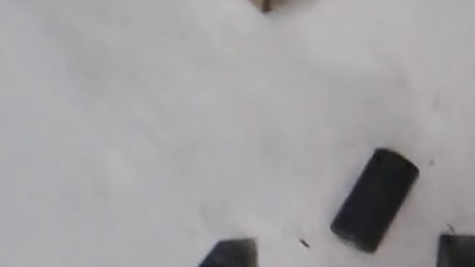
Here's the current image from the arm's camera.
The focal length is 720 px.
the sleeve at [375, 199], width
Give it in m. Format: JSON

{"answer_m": 0.016}

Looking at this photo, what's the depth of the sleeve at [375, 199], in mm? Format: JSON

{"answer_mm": 233}

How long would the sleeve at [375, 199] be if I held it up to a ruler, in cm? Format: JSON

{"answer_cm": 3.3}

